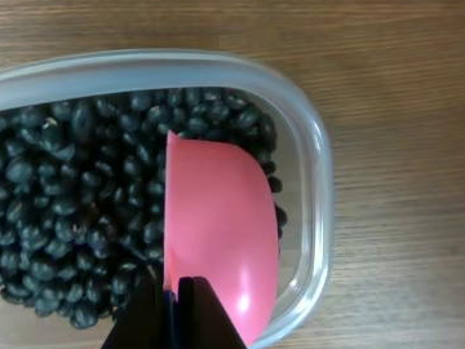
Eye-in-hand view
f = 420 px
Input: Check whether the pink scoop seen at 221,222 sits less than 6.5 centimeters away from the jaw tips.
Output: yep
